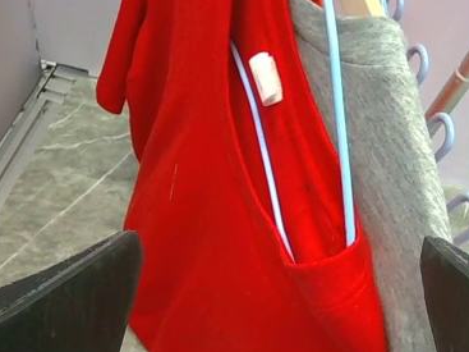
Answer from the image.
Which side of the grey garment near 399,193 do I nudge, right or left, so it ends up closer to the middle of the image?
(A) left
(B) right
(B)
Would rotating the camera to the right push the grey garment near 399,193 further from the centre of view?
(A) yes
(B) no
(B)
